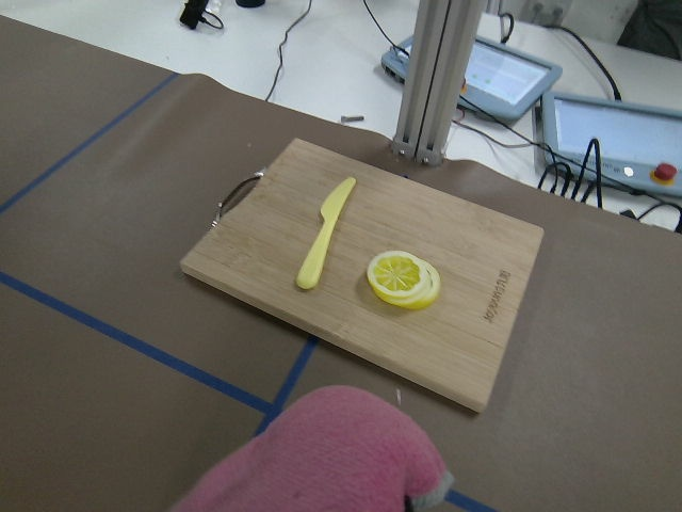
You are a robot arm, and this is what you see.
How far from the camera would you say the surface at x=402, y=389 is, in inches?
That's 17.6 in.
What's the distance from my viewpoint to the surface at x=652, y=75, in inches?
Around 39.1 in.
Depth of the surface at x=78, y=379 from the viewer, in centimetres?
Depth: 43.6 cm.
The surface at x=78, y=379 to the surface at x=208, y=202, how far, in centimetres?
I get 23.7 cm.
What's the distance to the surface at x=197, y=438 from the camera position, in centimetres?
40.9 cm from the camera.
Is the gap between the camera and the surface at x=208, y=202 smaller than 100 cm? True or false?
true
